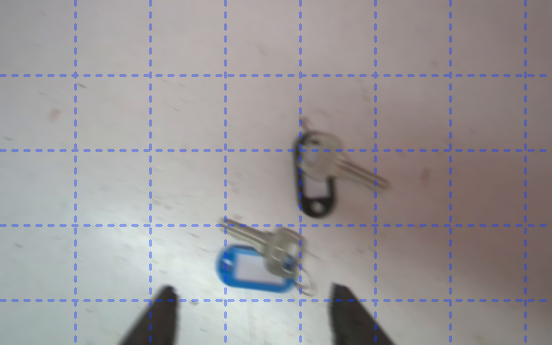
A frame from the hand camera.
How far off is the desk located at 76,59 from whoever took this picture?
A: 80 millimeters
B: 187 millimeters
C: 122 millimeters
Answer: B
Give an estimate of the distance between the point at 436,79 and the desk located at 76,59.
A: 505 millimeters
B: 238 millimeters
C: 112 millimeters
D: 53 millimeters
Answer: B
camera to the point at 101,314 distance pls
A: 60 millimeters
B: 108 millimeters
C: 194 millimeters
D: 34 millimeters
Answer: C
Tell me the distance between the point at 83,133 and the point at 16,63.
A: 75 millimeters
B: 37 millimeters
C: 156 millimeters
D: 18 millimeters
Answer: A
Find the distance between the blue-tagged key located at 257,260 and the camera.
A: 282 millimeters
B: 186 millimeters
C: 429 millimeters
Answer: B
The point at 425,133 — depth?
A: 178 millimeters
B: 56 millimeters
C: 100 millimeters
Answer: A
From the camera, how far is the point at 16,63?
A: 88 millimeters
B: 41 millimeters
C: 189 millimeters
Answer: C
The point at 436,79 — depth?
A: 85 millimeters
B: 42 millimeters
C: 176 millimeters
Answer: C
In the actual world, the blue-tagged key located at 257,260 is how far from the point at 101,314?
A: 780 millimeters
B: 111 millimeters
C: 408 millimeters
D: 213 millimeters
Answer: B
